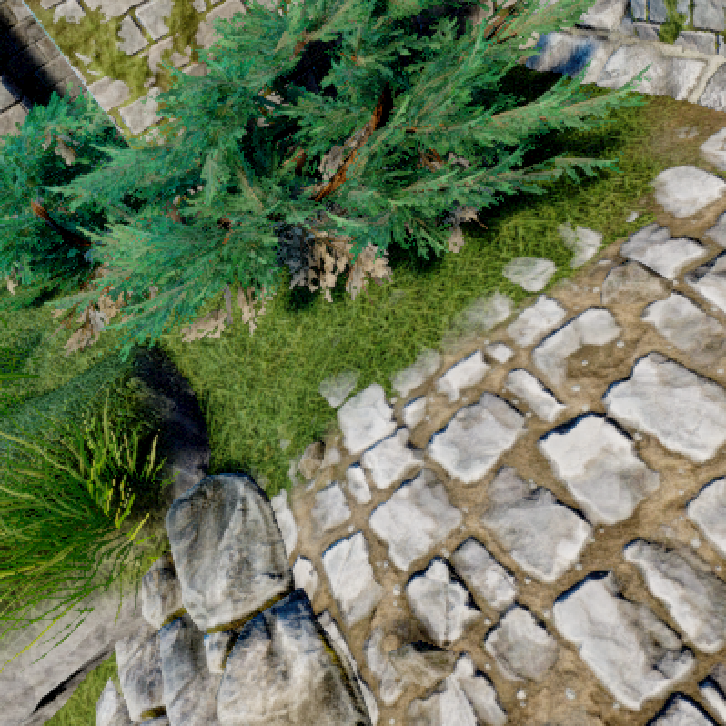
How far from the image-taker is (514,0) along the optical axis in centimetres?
405

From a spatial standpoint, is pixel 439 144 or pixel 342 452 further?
pixel 342 452

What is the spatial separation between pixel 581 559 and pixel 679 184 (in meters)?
1.75

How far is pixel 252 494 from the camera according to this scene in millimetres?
2949

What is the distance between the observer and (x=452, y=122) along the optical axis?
2.30 metres

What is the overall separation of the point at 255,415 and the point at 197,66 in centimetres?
216

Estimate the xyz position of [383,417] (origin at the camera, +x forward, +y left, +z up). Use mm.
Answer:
(2736, -94, -250)

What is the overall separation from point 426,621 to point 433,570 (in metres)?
0.18

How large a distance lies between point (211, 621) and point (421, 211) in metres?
1.96

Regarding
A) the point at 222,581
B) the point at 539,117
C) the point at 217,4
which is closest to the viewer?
the point at 539,117

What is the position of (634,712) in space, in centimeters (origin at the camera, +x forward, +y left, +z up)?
(169, -77, -99)

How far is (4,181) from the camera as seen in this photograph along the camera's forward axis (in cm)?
411

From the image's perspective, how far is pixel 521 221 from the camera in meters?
2.98

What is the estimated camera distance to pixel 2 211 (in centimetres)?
402

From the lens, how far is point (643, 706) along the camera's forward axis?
1688mm

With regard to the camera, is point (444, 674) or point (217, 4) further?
point (217, 4)

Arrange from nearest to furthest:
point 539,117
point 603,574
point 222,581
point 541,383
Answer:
point 603,574
point 539,117
point 541,383
point 222,581

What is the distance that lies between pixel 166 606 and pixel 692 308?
9.03 ft

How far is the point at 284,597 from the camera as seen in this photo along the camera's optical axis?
8.26 ft

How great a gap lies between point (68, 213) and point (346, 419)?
303cm

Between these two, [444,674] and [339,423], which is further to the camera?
[339,423]

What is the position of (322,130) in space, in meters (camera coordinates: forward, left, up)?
(2.86, 0.20, 1.16)

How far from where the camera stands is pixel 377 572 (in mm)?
2320
